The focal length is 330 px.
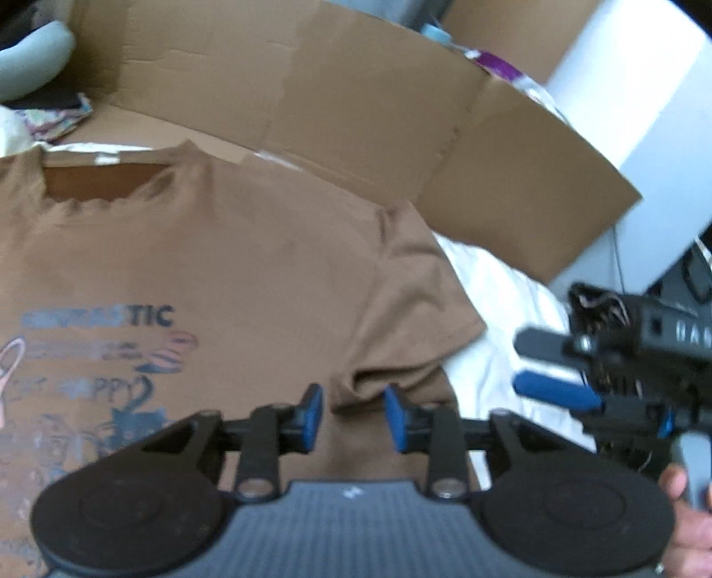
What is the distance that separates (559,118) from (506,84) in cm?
6.2

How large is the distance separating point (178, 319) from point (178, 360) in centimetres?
2.8

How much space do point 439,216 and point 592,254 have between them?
0.741ft

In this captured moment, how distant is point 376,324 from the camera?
0.233m

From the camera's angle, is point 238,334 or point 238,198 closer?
point 238,334

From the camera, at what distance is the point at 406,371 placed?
0.219 metres

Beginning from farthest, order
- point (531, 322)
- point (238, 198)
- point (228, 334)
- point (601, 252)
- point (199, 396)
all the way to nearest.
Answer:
1. point (601, 252)
2. point (531, 322)
3. point (238, 198)
4. point (228, 334)
5. point (199, 396)

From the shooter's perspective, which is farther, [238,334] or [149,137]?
[149,137]

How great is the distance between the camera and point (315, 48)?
0.274 m

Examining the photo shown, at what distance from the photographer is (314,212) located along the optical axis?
285 mm

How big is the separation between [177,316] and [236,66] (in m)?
0.332

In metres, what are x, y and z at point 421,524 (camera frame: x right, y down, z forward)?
(0.012, 0.038, 0.049)

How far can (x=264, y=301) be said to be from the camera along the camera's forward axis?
21.0 centimetres

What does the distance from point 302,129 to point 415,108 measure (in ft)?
0.450

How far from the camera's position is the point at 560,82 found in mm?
431

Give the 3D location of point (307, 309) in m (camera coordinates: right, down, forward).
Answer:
(-0.031, -0.002, 0.220)

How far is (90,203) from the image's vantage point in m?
0.193

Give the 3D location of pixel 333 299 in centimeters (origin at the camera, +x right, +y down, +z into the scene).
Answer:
(-1.4, -0.9, 23.4)

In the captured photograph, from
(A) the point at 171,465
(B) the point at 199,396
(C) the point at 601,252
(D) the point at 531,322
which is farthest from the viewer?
(C) the point at 601,252

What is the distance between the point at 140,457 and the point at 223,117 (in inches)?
16.95

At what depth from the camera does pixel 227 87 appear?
324 mm

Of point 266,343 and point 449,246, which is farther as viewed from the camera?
point 449,246

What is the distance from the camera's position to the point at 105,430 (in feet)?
0.408
